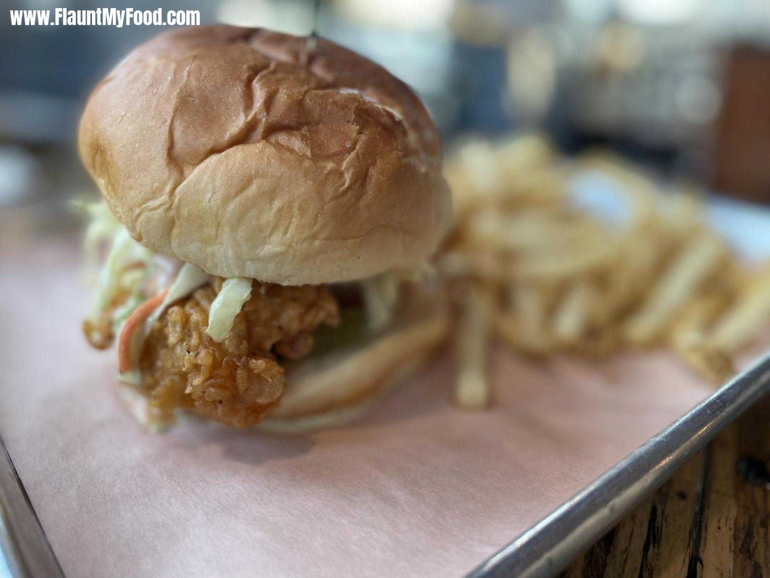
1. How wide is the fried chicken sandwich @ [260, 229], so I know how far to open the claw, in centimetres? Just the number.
11.1
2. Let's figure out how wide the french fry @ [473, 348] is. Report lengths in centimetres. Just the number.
1.1
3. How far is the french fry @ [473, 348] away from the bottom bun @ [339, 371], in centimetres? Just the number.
6.0
